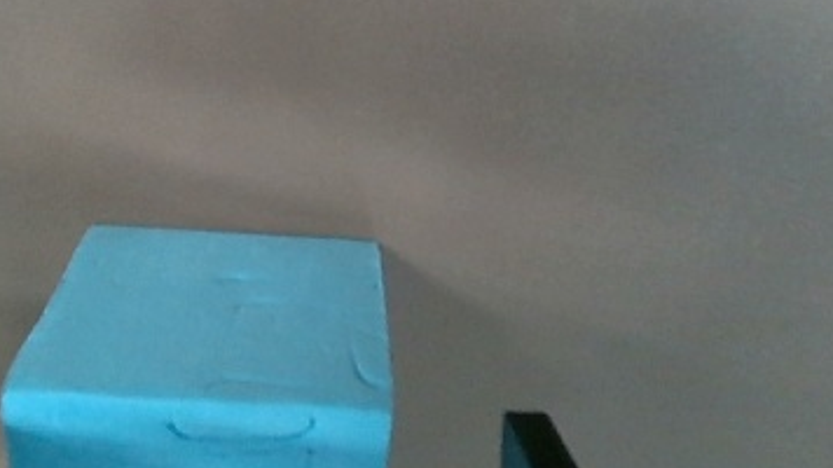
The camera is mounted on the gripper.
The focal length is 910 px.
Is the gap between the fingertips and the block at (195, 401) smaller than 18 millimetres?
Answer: no
